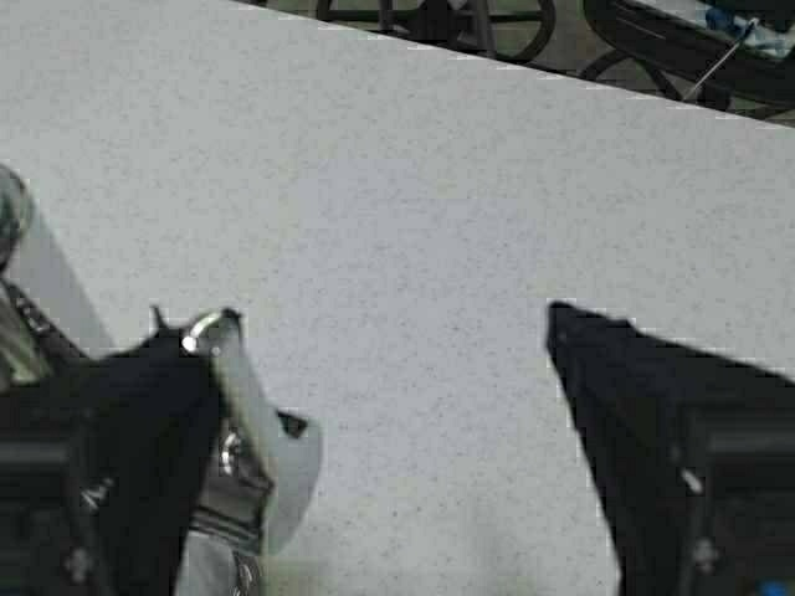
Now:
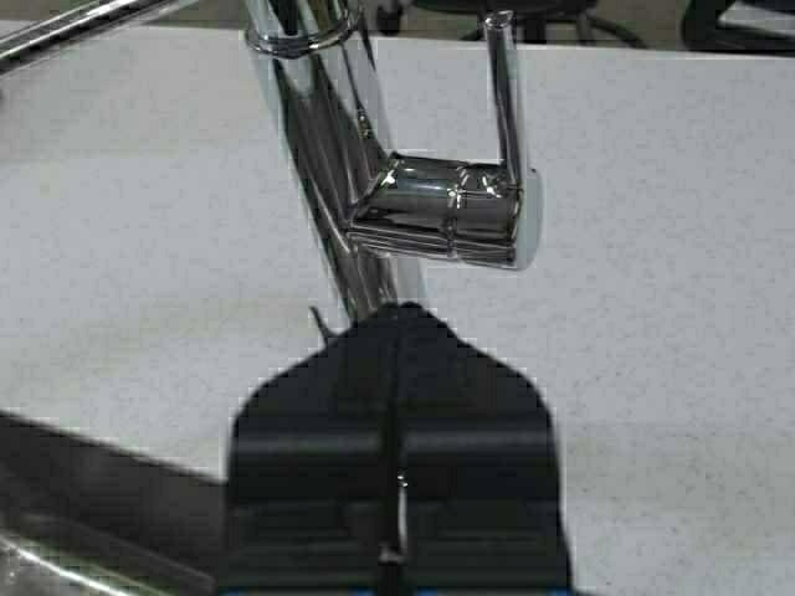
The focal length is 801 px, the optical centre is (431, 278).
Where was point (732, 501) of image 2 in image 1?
out of view
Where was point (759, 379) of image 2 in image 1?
[551, 529]
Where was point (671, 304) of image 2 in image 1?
[468, 419]
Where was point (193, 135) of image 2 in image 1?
out of view
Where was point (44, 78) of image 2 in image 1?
out of view
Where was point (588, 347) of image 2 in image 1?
[366, 471]
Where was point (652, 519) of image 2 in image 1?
out of view
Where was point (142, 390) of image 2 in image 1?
out of view
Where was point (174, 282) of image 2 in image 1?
out of view
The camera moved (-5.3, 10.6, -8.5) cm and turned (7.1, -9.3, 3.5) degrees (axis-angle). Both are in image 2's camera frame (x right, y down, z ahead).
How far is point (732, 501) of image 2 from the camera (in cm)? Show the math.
Match in image 1: out of view, so can't triangulate
Depth ≈ 38.9 cm
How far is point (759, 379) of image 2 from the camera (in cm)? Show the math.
Match in image 1: (551, 529)
Lens distortion: small
Corrected for the turn = (551, 529) rotated by (-7.1, 9.3, -3.5) degrees = (718, 644)
Shift in y = 644 − 379 = 265 px
Pixels from centre = 644 − 278 = 366 px
Depth = (focal length × move down − pixels from centre × move ahead) ÷ shift = (801 × 10.6 − 366 × (-8.5)) ÷ 265 = (8490.6 − (-3111)) ÷ 265 = 11601.6 ÷ 265 = 43.8 cm
